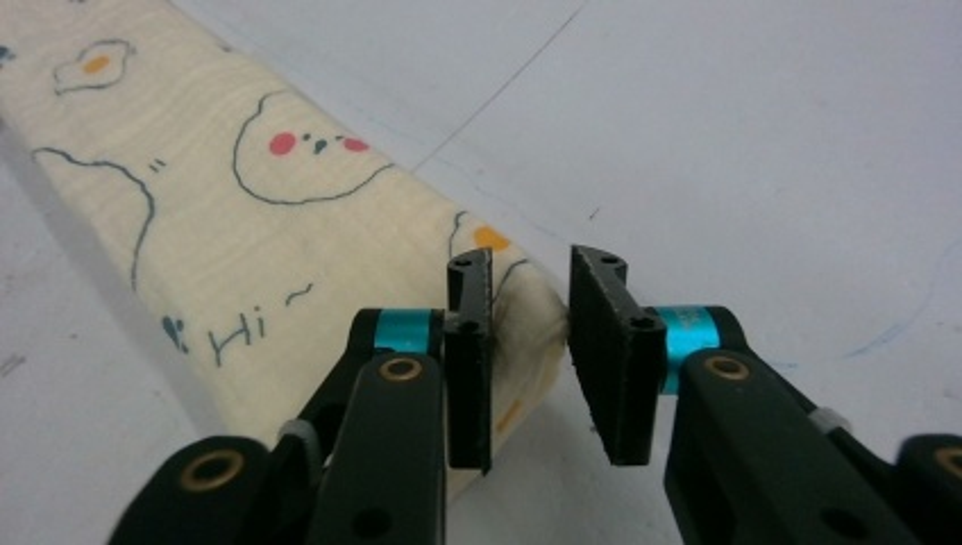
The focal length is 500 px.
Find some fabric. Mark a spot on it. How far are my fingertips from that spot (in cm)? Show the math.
Where the fingertips would meet: at (519, 300), depth ≈ 11.2 cm
Fabric: at (268, 230), depth ≈ 13.1 cm
Forward = object depth - fingertip depth = 13.1 - 11.2 = 1.9 cm
Right of the fingertips ≈ -6.5 cm
Down from the fingertips ≈ -1.8 cm
Straight-line distance = sqrt(forward^2 + right^2 + down^2) = sqrt(1.9^2 + (-6.5)^2 + (-1.8)^2) = 7.0 cm
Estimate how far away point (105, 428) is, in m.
0.138
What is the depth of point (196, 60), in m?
0.169
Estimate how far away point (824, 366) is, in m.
0.112
